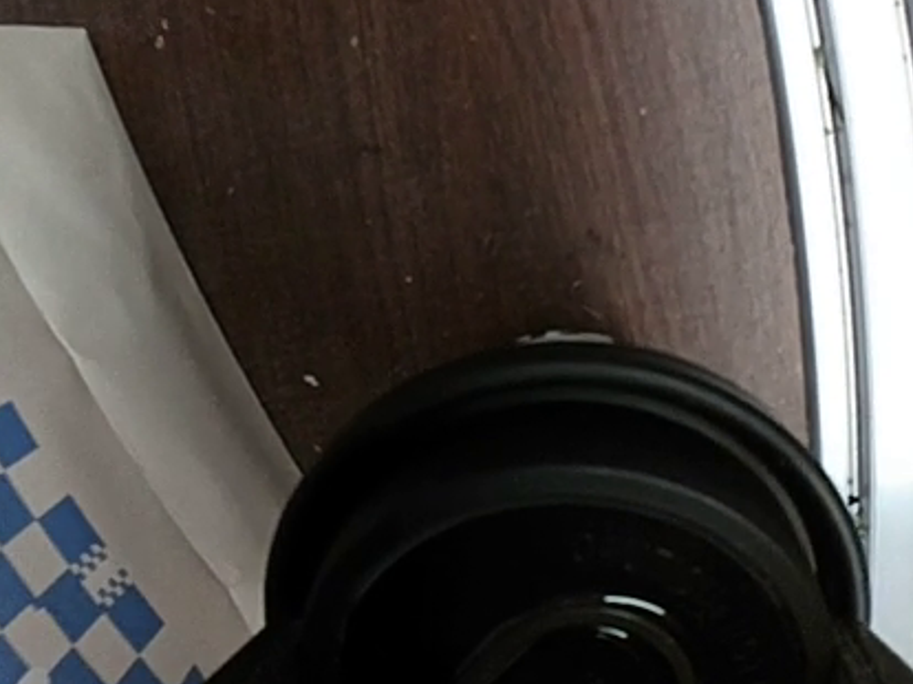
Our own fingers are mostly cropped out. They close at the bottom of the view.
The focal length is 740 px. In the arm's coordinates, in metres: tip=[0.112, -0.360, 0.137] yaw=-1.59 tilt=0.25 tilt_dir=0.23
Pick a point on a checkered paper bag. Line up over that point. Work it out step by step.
Checkered paper bag: pixel (65, 473)
Where the gripper would land: (566, 669)
Error right in the image ≈ -0.108 m
Error up in the image ≈ 0.006 m
Image right, in the arm's axes = (cos(yaw), sin(yaw)) = (cos(-1.59), sin(-1.59)) = (-0.019, -1.000)
Image up, in the arm's axes = (-sin(yaw), cos(yaw)) = (1.000, -0.019)
Move = error right × image right + error up × image up = -0.108 × (-0.019, -1.000) + 0.006 × (1.000, -0.019) = (0.008, 0.108) m
Goal = tip + move = (0.112, -0.360) + (0.008, 0.108) = (0.120, -0.252) m
Length of the move = √(0.008² + 0.108²) = 0.108 m
Lined up to begin with (within 0.02 m)? 0.108 ≥ 0.02, so no
